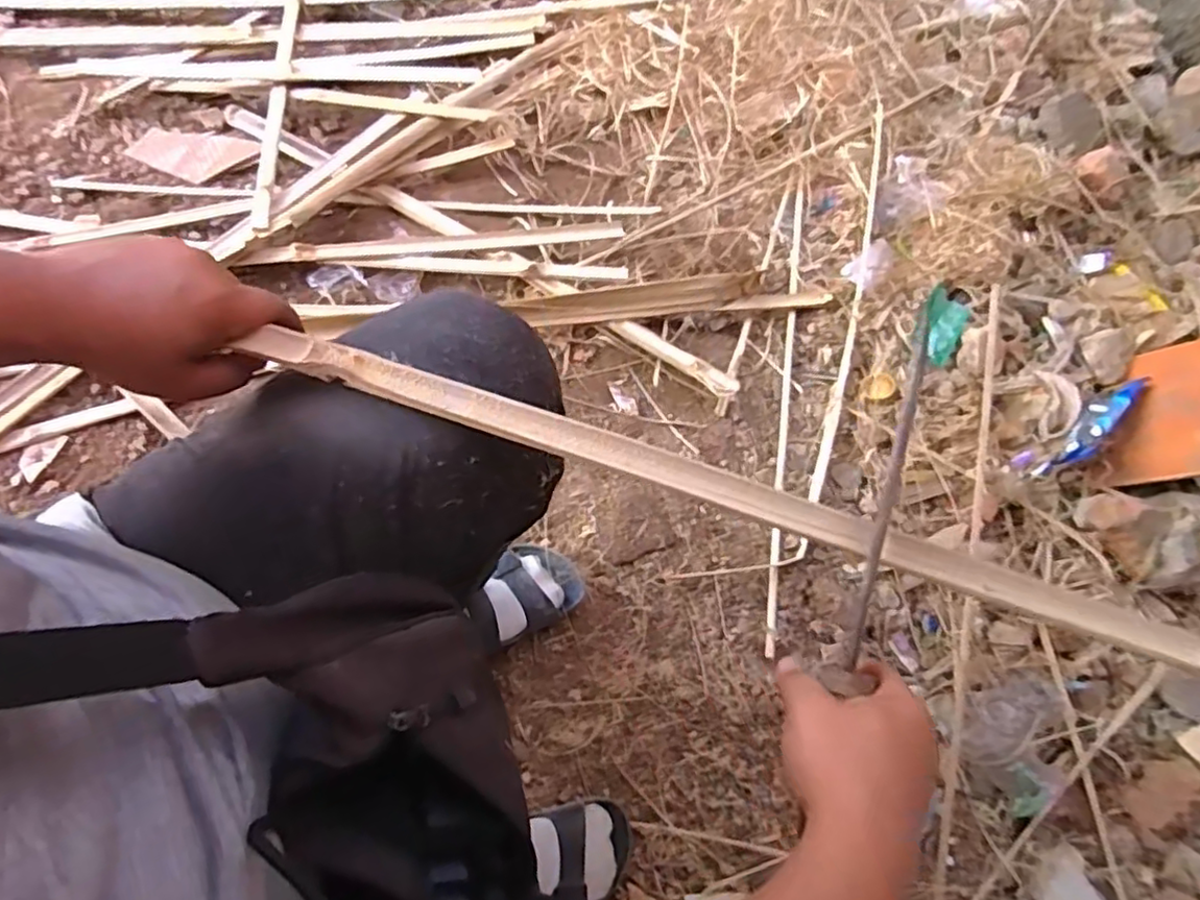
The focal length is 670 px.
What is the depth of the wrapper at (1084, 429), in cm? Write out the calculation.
Edge pixels: (1032, 475), (1144, 380)
Actual size ~ 18.3 cm
Size in the image = sqrt((1144 - 1032)**2 + (475 - 380)**2) = 147 px
Depth = focal length * actual size / size in the image = 670 * 18.3 / 147 = 83.4 cm
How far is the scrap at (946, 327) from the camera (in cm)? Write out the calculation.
Edge pixels: (955, 295), (930, 366)
Actual size ~ 10.2 cm
Size in the image = sqrt((955 - 930)**2 + (366 - 295)**2) = 75 px
Depth = focal length * actual size / size in the image = 670 * 10.2 / 75 = 91.1 cm
